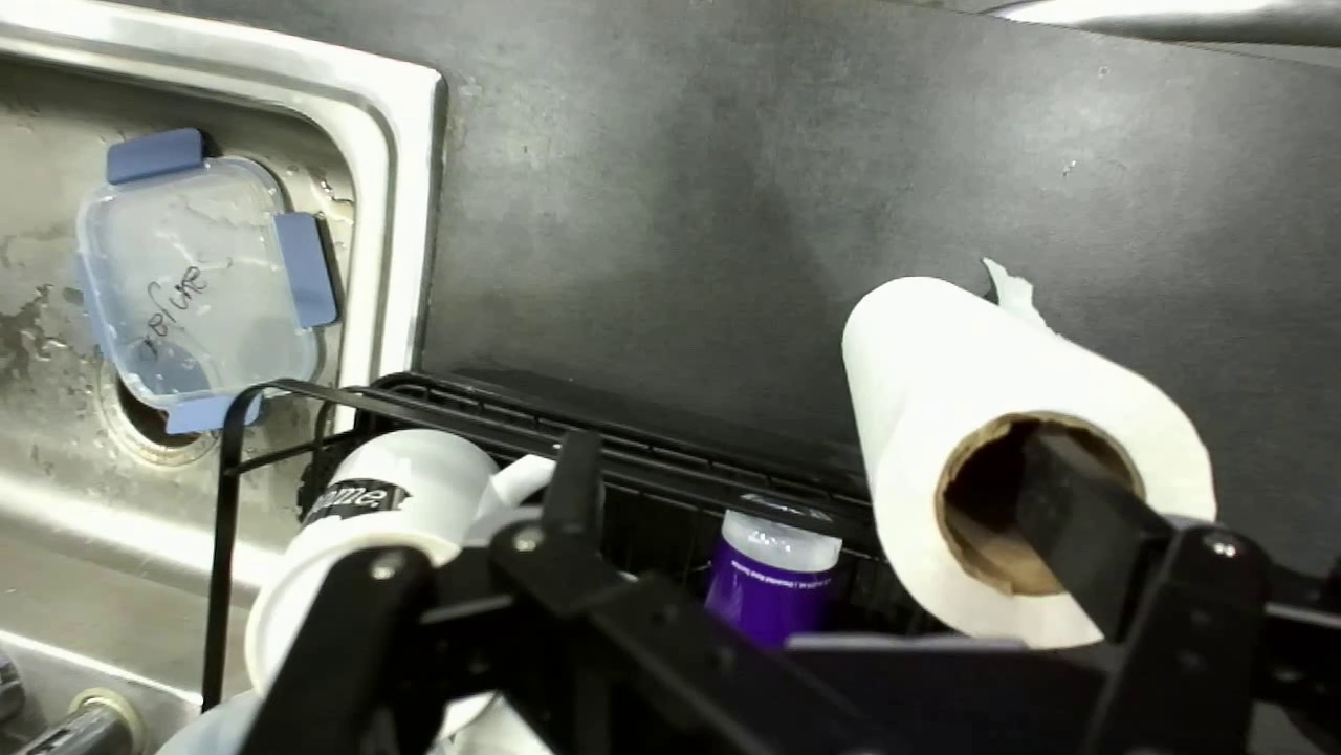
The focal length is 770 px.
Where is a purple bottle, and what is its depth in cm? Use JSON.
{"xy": [775, 559], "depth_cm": 29.5}
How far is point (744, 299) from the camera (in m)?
0.37
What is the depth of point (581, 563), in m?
0.11
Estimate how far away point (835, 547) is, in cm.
30.0
